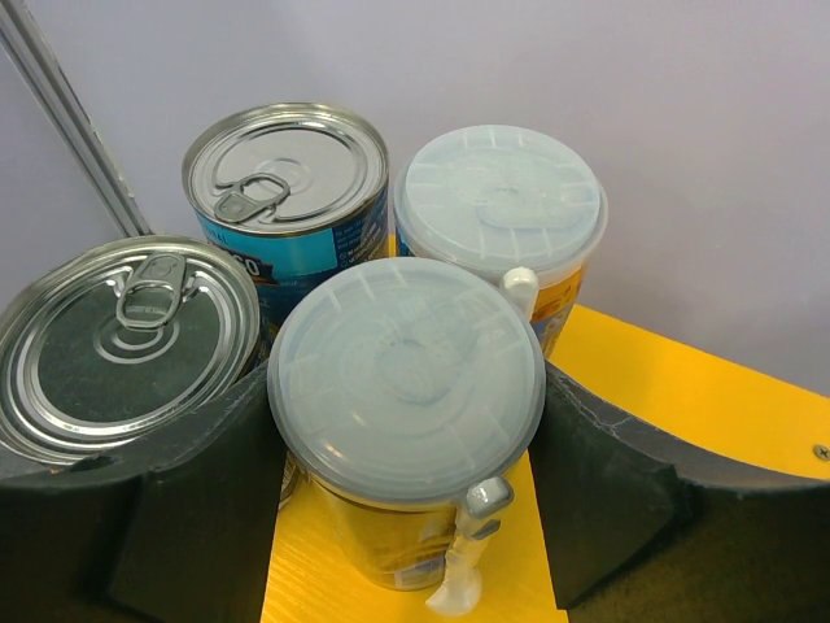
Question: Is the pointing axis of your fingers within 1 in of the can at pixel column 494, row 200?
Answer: No.

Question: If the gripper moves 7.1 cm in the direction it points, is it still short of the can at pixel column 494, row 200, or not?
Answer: No.

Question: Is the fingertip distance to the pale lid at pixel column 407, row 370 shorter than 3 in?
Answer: Yes.

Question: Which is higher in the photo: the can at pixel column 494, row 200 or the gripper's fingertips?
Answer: The can at pixel column 494, row 200.

